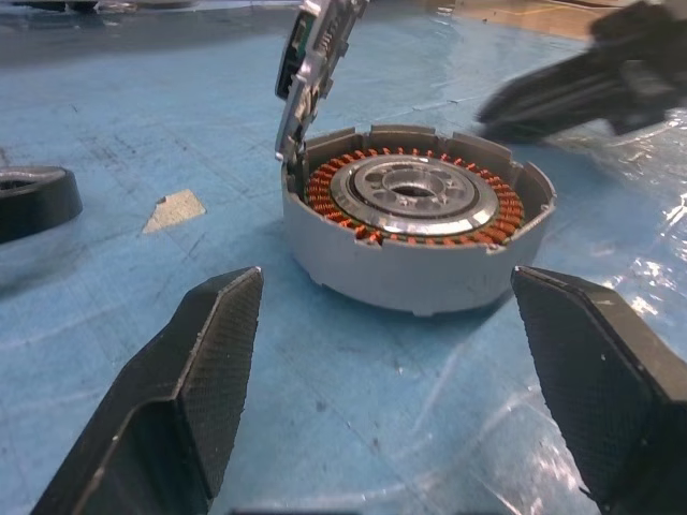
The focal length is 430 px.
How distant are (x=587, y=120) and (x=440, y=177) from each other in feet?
0.48

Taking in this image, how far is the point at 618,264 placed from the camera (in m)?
0.18

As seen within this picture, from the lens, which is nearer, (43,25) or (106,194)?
(106,194)

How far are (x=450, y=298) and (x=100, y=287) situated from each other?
116mm

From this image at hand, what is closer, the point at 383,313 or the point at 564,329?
the point at 564,329

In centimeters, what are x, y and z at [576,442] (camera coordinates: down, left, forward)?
(3.4, -4.2, 7.6)

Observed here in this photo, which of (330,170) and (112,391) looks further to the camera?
(330,170)

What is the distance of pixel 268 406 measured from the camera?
110 millimetres

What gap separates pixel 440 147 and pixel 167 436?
0.16 meters

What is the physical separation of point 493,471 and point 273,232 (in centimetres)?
11.6

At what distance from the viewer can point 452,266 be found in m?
0.12

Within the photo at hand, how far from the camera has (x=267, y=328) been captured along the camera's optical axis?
0.13 metres

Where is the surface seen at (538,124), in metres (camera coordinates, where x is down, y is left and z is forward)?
(-0.081, -0.118, 0.257)

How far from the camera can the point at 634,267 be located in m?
0.18

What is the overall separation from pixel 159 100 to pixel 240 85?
6.5 centimetres

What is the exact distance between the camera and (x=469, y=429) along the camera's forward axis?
4.31 inches

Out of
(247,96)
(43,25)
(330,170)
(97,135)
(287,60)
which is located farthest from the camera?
(43,25)

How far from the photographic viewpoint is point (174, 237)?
168 millimetres

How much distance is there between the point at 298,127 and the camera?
130 millimetres

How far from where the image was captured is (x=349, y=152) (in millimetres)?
181

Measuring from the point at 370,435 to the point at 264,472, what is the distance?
28 mm

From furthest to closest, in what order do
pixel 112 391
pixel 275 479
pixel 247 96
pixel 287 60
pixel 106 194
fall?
1. pixel 247 96
2. pixel 106 194
3. pixel 287 60
4. pixel 275 479
5. pixel 112 391

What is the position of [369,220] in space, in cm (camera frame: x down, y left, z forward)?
(-1.2, -0.8, 13.4)
